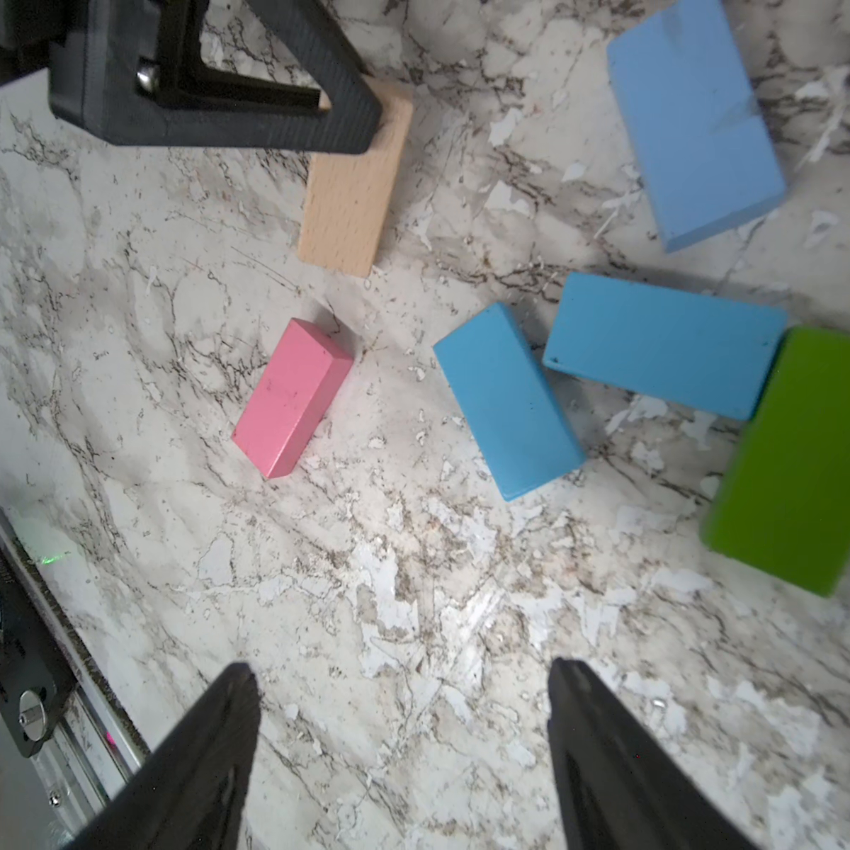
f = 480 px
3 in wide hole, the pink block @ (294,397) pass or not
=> Yes.
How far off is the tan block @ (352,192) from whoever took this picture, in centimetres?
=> 16.0 cm.
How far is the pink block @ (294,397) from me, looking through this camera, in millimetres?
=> 201 mm.
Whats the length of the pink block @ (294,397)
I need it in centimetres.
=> 6.3 cm.
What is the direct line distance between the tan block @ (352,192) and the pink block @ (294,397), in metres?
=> 0.080 m.
